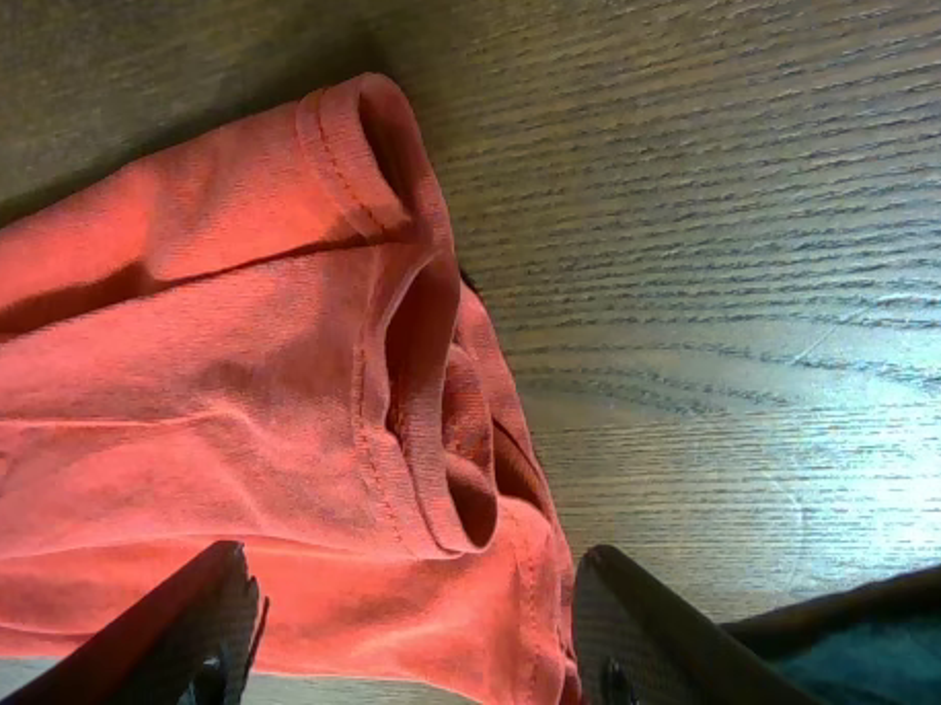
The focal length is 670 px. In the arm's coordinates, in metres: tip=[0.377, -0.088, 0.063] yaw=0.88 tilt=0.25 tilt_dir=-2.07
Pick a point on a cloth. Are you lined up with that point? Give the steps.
Cloth: at (192, 366)
Going straight down, the gripper lands at: (454, 446)
Gap right in the image ≈ -0.071 m
Gap up in the image ≈ -0.008 m, ignoring height (the point only appears above the landing spot because of the viewpoint)
Image right, in the arm's axes = (cos(yaw), sin(yaw)) = (cos(0.88), sin(0.88)) = (0.637, 0.771)
Image up, in the arm's axes = (-sin(yaw), cos(yaw)) = (-0.771, 0.637)
Move = gap right * image right + gap up * image up = -0.071 * (0.637, 0.771) + (-0.008) * (-0.771, 0.637) = (-0.039, -0.060) m
New position = tip + move = (0.377, -0.088) + (-0.039, -0.060) = (0.338, -0.148) m
Distance to move = sqrt((-0.039)^2 + (-0.060)^2) = 0.072 m
Lined up (within 0.02 m)? 0.072 >= 0.02, so no
